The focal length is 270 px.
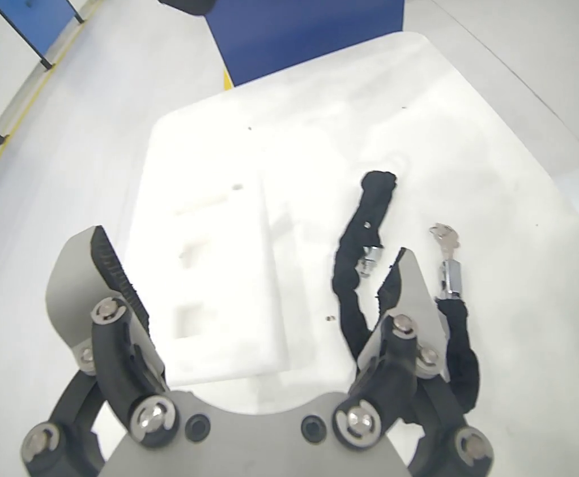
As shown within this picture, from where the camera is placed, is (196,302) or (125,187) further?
(125,187)

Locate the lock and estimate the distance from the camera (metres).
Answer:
(360, 240), 0.330 metres

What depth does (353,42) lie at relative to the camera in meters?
0.606

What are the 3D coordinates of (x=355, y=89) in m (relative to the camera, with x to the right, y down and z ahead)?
(0.119, -0.268, 0.495)

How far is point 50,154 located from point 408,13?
2.737 meters

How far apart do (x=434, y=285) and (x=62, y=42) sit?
5265mm

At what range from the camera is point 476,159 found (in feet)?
1.207

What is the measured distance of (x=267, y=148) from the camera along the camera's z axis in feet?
1.543

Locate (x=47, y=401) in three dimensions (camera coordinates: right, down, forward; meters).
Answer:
(-0.983, 0.671, 0.951)

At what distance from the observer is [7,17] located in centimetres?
244.8

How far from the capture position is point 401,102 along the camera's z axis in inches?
17.76

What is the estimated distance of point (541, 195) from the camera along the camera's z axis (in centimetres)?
32.3

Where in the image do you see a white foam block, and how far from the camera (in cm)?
[207, 273], 34.1 cm

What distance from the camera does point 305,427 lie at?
60 millimetres

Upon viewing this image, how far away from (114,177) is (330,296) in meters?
1.714

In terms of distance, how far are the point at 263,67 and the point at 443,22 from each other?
1557 mm

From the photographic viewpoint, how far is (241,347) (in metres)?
0.278

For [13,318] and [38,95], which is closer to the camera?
[13,318]

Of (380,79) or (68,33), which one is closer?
(380,79)
